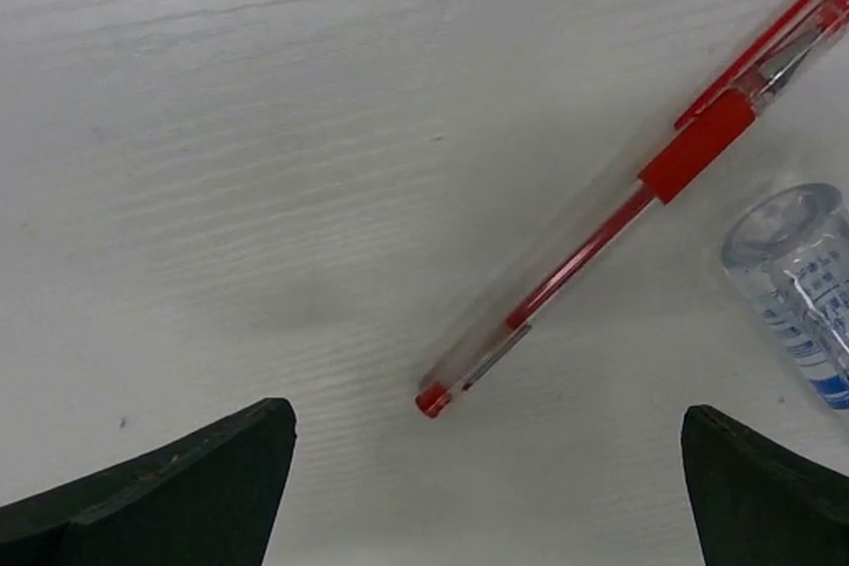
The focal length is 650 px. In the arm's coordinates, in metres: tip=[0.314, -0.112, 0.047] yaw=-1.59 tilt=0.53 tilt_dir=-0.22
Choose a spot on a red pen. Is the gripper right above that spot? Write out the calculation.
Red pen: pixel (820, 17)
Spot straight below the gripper: (475, 364)
Error right in the image ≈ 0.080 m
Error up in the image ≈ 0.088 m
Image right, in the arm's axes = (cos(yaw), sin(yaw)) = (cos(-1.59), sin(-1.59)) = (-0.019, -1.000)
Image up, in the arm's axes = (-sin(yaw), cos(yaw)) = (1.000, -0.019)
Move = error right × image right + error up × image up = 0.080 × (-0.019, -1.000) + 0.088 × (1.000, -0.019) = (0.086, -0.082) m
Target = tip + move = (0.314, -0.112) + (0.086, -0.082) = (0.400, -0.194) m
Length of the move = √(0.086² + (-0.082)²) = 0.119 m
Lined up (within 0.02 m)? 0.119 ≥ 0.02, so no
